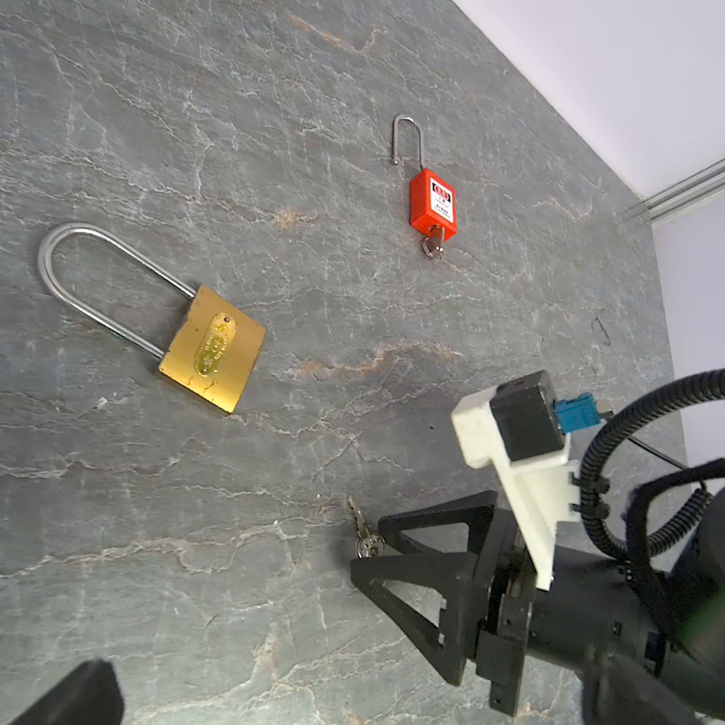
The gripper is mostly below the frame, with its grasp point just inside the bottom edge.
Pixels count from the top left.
How far do the fingertips need to slide left or right to match up with the padlock seen at [209, 358]? Use centimetres. Positive means right. -> -7
How far past the fingertips, in the pointing direction, is the padlock seen at [209, 358]? Use centimetres. -> 18
